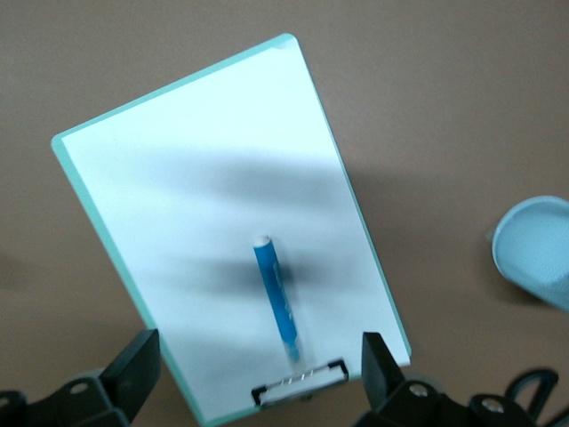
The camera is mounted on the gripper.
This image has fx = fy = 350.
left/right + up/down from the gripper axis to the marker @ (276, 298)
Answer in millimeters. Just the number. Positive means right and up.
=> (4, -29)
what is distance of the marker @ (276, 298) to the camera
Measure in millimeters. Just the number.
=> 300
